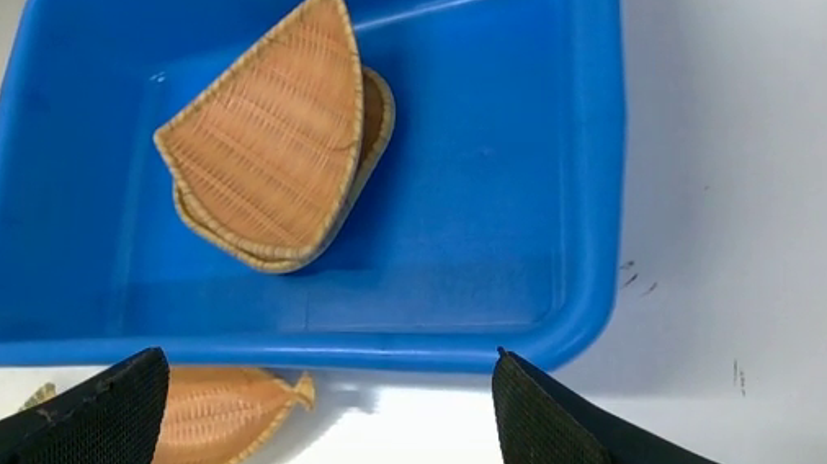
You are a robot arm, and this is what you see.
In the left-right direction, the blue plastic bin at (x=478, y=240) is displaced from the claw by 10.0 centimeters to the right.
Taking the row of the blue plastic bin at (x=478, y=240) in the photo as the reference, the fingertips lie below it.
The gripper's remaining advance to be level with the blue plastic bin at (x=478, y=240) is 26.2 centimeters.
